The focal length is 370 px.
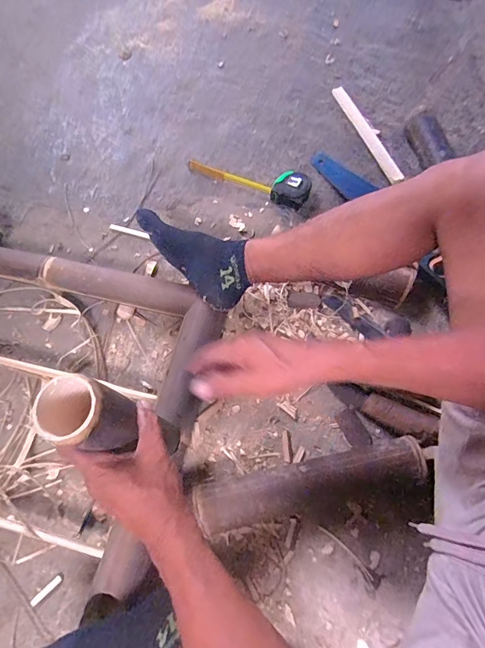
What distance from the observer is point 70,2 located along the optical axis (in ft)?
3.668

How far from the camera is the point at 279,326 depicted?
0.719 metres

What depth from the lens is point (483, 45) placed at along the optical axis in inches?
39.44

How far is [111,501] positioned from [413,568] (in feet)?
1.567

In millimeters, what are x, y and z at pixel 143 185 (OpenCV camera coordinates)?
(-230, -320, 865)

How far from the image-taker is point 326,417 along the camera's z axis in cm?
65.1

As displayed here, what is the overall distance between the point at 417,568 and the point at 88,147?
1075 mm

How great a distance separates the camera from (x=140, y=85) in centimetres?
97.6

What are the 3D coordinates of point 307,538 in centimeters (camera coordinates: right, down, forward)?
(10.1, 33.4, 58.3)

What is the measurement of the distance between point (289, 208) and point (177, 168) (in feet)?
0.922

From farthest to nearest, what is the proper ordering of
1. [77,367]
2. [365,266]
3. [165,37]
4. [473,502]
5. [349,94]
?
[165,37], [349,94], [77,367], [365,266], [473,502]

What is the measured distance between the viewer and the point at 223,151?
0.902m

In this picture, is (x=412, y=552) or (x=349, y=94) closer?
(x=412, y=552)

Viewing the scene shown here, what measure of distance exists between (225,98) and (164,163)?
0.860ft

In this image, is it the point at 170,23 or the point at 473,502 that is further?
the point at 170,23

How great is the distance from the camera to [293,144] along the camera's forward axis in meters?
0.901

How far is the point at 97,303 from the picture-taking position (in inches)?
29.48

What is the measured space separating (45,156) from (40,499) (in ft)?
2.524

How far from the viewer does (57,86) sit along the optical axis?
1.001 meters

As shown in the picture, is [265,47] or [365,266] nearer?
[365,266]

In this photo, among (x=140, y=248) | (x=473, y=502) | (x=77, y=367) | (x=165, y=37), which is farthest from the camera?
(x=165, y=37)

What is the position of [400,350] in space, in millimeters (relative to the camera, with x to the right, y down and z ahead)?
(149, 25, 355)

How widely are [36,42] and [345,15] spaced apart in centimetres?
88.9
